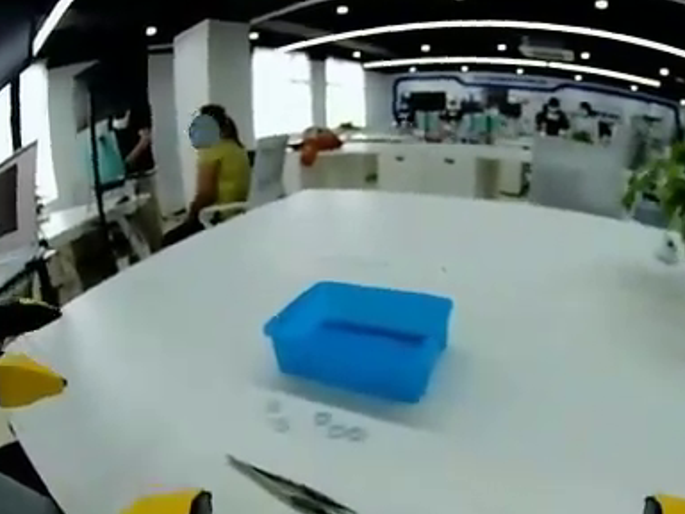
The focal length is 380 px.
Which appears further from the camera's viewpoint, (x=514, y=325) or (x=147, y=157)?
(x=147, y=157)

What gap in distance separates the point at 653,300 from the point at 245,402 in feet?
1.91

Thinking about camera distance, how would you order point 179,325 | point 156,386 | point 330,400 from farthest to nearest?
1. point 179,325
2. point 156,386
3. point 330,400

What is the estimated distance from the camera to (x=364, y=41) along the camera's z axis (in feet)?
17.20

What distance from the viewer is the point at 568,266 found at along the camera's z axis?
1.872 ft

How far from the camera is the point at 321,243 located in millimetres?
781

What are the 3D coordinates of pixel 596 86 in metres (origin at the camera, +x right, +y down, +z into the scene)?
(3.324, -2.580, 4.034)

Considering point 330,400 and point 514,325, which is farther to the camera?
point 514,325

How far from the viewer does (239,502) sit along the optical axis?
0.24m

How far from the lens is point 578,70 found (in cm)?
409.7

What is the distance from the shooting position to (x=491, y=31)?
444.8 centimetres

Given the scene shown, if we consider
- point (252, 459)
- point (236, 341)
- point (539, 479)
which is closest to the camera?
point (539, 479)

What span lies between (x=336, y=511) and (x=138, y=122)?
271.8 centimetres

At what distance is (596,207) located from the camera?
1377 millimetres

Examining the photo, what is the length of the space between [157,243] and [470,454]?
2.54m

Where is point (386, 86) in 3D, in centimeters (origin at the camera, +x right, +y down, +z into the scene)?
(56.6, -272.1, 556.2)

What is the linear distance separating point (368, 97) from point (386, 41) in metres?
0.96

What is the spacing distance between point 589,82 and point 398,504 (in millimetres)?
5719

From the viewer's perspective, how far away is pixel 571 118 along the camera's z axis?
4.22 metres

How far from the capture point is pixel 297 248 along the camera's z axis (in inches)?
30.15

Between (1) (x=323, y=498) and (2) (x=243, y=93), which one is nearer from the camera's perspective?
(1) (x=323, y=498)

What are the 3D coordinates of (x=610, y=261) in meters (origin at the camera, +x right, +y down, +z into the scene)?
(0.497, -0.007, 0.581)

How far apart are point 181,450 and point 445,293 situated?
39.2 cm
